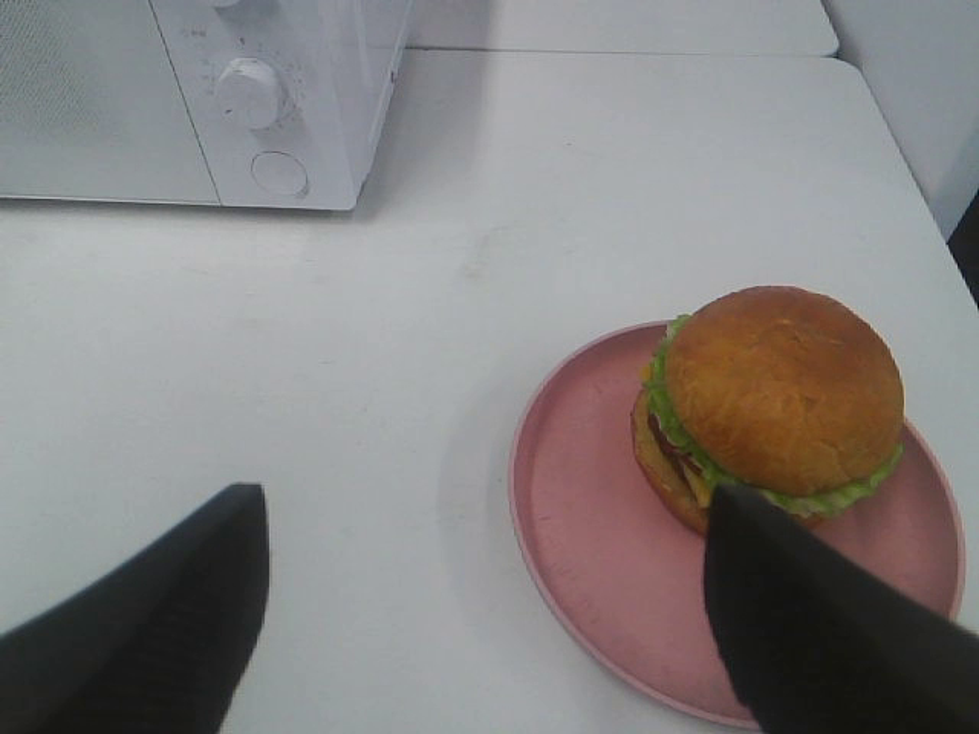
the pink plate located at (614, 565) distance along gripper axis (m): 0.195
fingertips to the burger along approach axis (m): 0.176
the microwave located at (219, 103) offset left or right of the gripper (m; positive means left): 0.148
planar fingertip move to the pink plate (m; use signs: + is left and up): (-0.062, -0.155)
